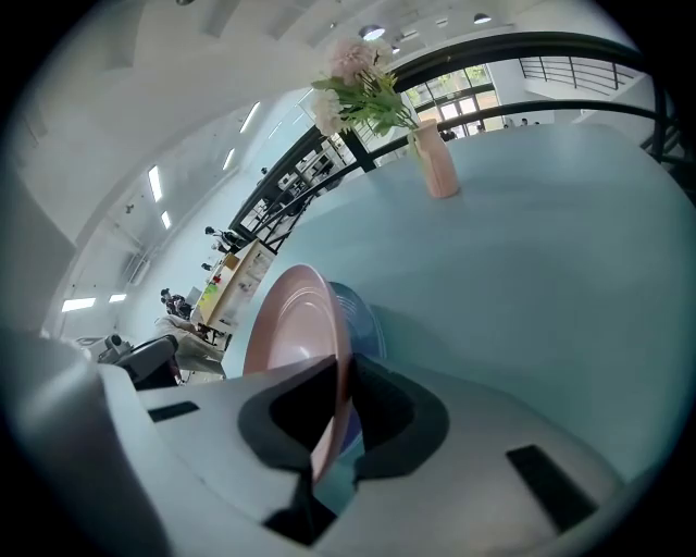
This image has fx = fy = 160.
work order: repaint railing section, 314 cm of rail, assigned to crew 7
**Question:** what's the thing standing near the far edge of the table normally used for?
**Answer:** it's a vase, normally used for holding and displaying flowers.

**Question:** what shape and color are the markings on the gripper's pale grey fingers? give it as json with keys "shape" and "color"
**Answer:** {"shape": "rectangle", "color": "black"}

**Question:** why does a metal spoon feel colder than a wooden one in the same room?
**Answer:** metal conducts heat away from your hand faster than wood does, so it feels colder.

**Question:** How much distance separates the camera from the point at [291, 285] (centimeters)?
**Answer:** 19.4

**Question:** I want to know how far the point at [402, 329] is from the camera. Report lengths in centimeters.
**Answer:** 18.7

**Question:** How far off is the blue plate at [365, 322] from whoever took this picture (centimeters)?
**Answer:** 20.0

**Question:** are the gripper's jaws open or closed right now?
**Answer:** closed, pinching a dish's rim

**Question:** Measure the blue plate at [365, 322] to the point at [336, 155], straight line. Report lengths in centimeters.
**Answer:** 372.5

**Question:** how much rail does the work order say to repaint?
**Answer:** the work order says to repaint 314 cm of rail.

